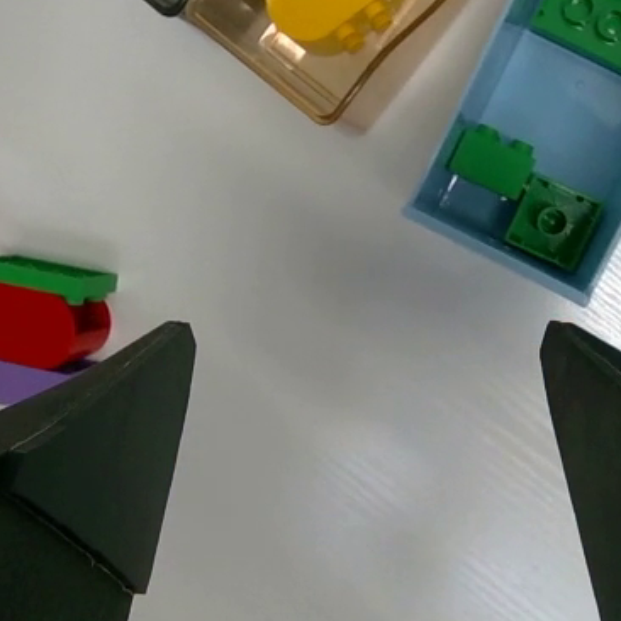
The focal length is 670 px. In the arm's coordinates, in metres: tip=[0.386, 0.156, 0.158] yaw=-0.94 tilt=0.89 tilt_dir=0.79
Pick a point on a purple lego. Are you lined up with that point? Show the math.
Purple lego: pixel (11, 384)
Where the gripper would land, going straight down: (441, 293)
Gap right in the picture ≈ -0.211 m
Gap up in the picture ≈ -0.044 m
Picture right, in the arm's axes = (cos(yaw), sin(yaw)) = (cos(-0.94), sin(-0.94)) = (0.590, -0.808)
Picture up, in the arm's axes = (-sin(yaw), cos(yaw)) = (0.808, 0.590)
Move = gap right × picture right + gap up × picture up = -0.211 × (0.590, -0.808) + (-0.044) × (0.808, 0.590) = (-0.160, 0.145) m
Target = tip + move = (0.386, 0.156) + (-0.160, 0.145) = (0.226, 0.301) m
Length of the move = √((-0.160)² + 0.145²) = 0.216 m
Lined up (within 0.02 m)? 0.216 ≥ 0.02, so no
